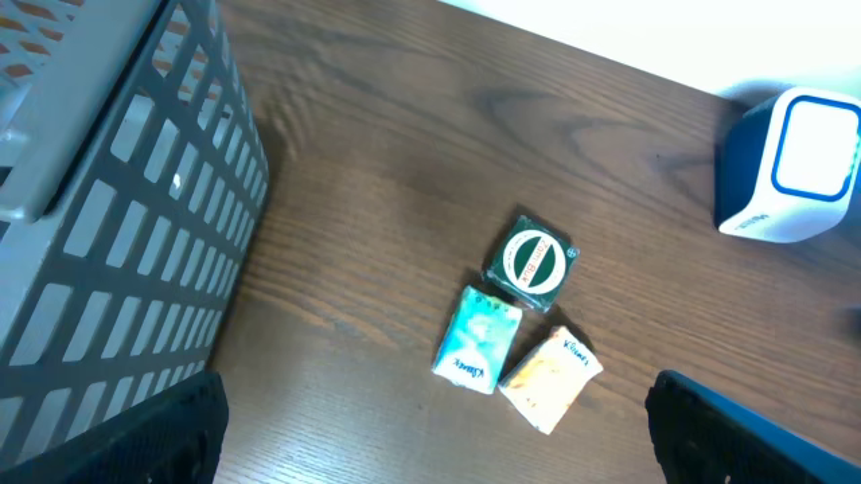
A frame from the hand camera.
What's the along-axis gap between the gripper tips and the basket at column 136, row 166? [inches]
3.5 inches
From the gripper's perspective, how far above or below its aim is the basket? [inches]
1.0 inches up
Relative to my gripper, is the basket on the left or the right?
Left
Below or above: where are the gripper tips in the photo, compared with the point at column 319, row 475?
Above
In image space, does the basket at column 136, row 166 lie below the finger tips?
No
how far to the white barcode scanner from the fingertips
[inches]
16.7 inches
